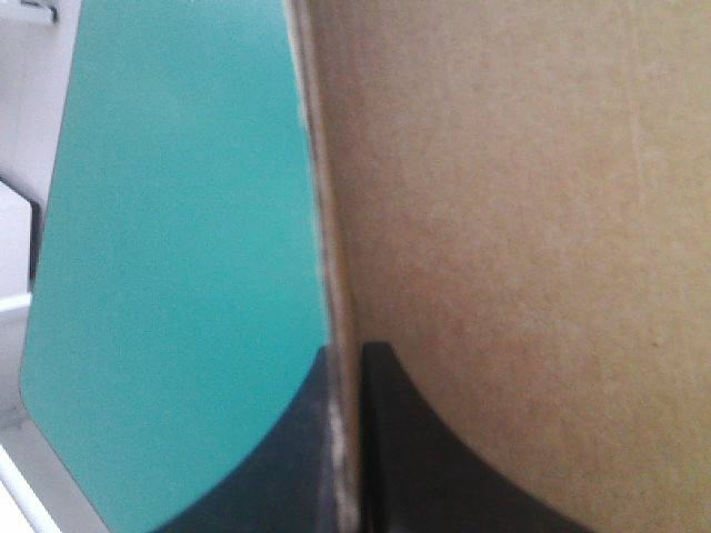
1. Less than 0.03 metres from the camera: is that where the point at (520, 503) is? (yes/no)
no
2. Which is more close to camera, the point at (398, 373) or the point at (249, 472)?
the point at (249, 472)
3. Is the point at (462, 463) more distant from the camera than 0.14 metres? (yes/no)
no
4. How far is the point at (216, 512) from where the picture was taken, in meters? A rough figure will do.
~0.06 metres
5. please estimate depth for the point at (528, 509)
In meters, please. A rough figure will do.
~0.06 metres
6. Find the depth of the point at (457, 480). In meters, please. A rough figure will do.
~0.07 metres
7. For the log: distance between the point at (249, 472) and the point at (528, 509), in meters? A rough figure will do.
~0.03 metres
